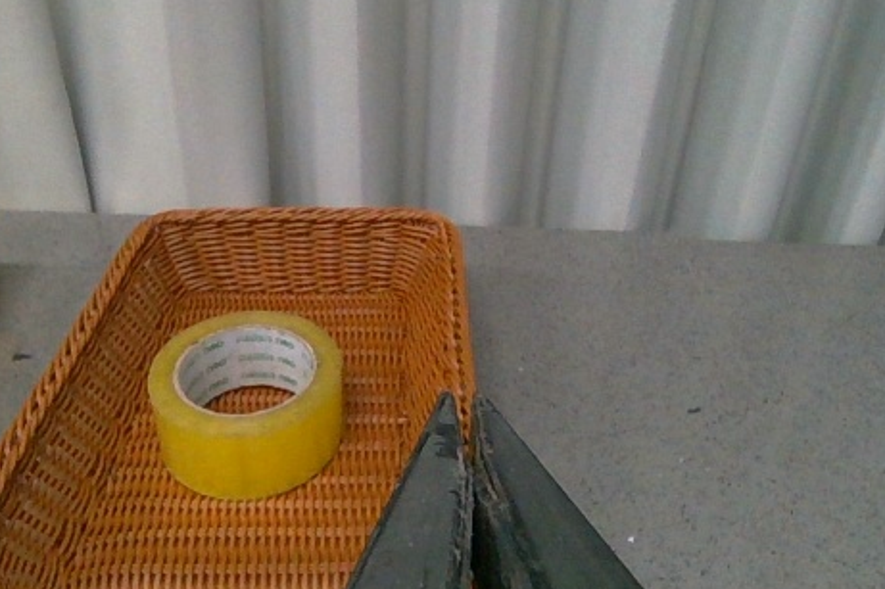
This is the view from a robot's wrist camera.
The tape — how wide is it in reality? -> 103 mm.
